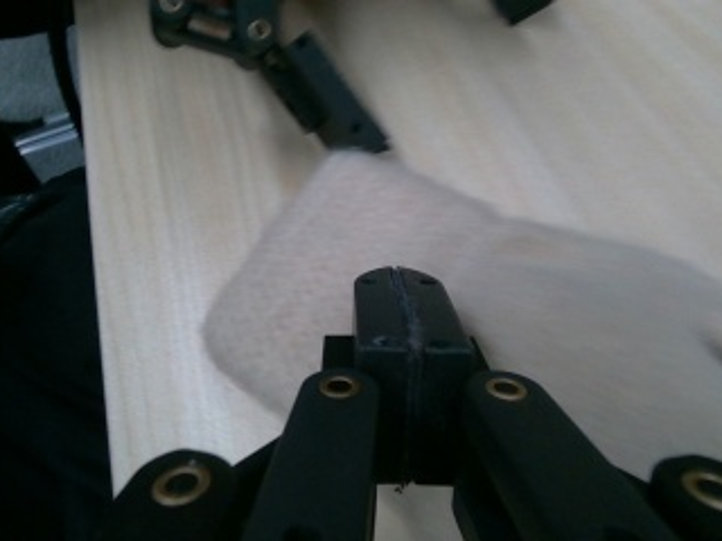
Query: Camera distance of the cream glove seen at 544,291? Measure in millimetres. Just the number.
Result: 129
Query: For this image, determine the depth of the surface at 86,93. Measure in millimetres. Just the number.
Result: 204
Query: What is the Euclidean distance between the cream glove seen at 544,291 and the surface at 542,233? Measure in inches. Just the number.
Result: 0.9
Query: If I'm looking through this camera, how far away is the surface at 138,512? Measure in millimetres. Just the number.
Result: 52
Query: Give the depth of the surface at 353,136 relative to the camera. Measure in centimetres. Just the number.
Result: 14.7
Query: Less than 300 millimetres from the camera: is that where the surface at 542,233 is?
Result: Yes.
